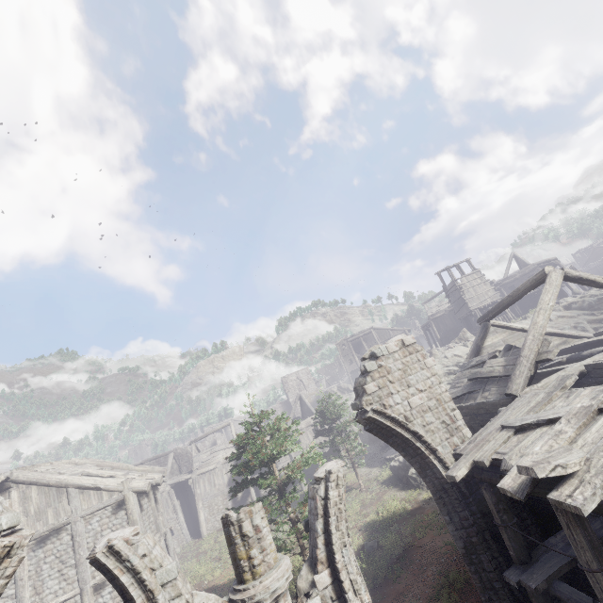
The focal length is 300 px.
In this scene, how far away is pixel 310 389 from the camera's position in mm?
60969

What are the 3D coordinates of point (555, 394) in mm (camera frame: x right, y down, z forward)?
(6030, 2204, 7160)

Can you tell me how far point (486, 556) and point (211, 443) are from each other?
53778mm

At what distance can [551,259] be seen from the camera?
37156 mm

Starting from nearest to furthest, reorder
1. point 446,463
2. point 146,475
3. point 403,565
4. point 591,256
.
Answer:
point 446,463 → point 403,565 → point 146,475 → point 591,256

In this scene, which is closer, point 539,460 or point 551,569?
point 539,460

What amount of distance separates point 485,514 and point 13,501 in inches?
800

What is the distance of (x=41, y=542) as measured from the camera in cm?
1415

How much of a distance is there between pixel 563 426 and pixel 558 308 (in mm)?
27312

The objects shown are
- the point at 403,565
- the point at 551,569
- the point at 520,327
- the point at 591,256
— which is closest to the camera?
the point at 551,569

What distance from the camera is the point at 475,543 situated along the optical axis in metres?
8.03

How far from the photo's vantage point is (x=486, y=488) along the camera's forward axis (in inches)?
296

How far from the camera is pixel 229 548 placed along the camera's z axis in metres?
6.71

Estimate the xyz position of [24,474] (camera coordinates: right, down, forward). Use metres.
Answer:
(-13.78, 8.62, 15.02)

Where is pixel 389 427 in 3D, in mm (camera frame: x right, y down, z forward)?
(2541, 3628, 8695)

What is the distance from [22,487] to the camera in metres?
14.9

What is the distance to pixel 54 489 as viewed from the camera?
15039mm

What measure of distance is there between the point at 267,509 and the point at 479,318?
1335 cm

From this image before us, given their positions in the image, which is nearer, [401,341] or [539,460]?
[539,460]

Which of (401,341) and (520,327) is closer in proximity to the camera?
(401,341)

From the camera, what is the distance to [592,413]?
219 inches

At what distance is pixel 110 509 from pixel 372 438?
27688 mm

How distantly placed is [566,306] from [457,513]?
1071 inches
